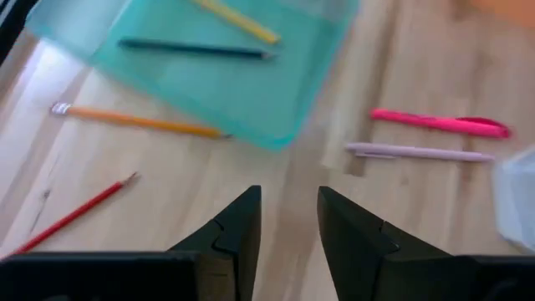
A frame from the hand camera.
Query: If the pink pen seen at (439,125) slid into the red pencil seen at (73,215), which way would the red pencil seen at (73,215) get knocked from the camera's view, right or left? Return JSON.
Result: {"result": "left"}
Query: Which of left or right would make the claim 'the pink pen seen at (439,125) isn't on the gripper's ___' a lie, judging by the camera view? Return JSON.
Result: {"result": "right"}
Query: If the image is rotated 180 degrees, which side of the orange-yellow pencil seen at (138,122) does the pale pen seen at (417,153) end up on: left or right? Return JSON.
Result: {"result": "left"}
Query: Which side of the orange-yellow pencil seen at (138,122), right or left, should a spoon go if it must sit between the orange-yellow pencil seen at (138,122) and the pale pen seen at (417,153) in the picture? Return JSON.
Result: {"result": "right"}
